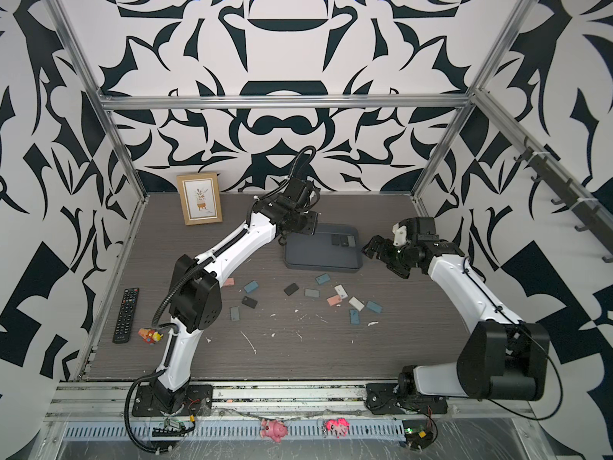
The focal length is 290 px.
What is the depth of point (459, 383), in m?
0.48
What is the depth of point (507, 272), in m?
0.82
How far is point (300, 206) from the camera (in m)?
0.70
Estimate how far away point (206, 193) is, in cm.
107.5
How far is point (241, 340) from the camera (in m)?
0.86
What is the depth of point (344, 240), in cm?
107.3
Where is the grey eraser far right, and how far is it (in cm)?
(370, 305), 91.8 cm
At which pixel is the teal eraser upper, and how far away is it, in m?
(321, 278), 0.976 m
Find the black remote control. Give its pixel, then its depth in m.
(130, 296), 0.921 m
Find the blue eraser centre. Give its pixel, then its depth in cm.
(355, 316), 89.4 cm
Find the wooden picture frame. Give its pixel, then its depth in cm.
(200, 199), 108.0 cm
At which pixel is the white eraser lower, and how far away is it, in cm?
(356, 303), 92.2 cm
